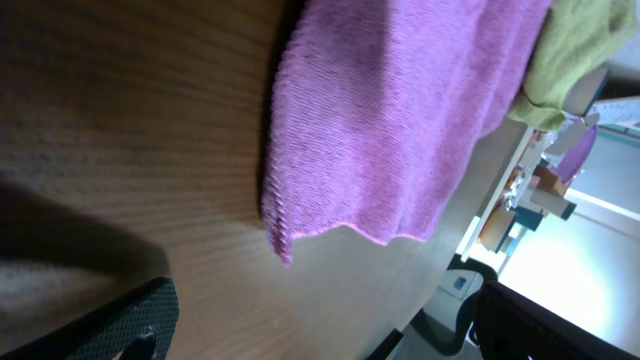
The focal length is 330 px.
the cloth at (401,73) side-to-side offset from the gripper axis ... 3.3 centimeters right
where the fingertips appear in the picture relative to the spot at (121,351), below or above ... above
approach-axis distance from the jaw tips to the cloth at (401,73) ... 6.8 centimeters
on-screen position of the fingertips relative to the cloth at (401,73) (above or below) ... below
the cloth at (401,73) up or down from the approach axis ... up
